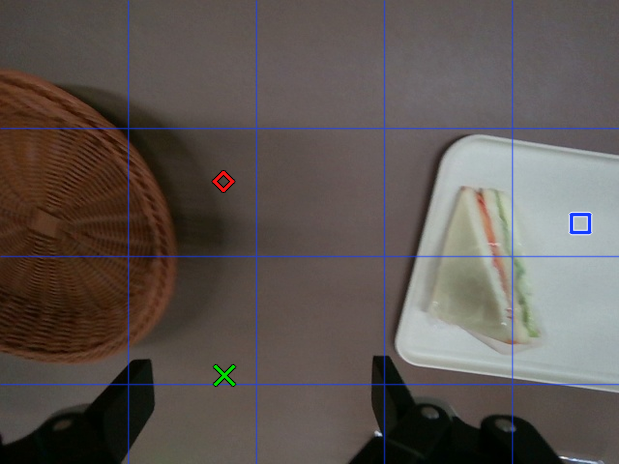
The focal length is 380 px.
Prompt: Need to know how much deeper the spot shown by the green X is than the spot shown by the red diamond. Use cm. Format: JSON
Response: {"answer_cm": 8.6}

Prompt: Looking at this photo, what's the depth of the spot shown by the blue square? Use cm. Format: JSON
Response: {"answer_cm": 38.4}

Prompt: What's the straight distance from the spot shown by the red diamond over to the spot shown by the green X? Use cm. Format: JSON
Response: {"answer_cm": 24.6}

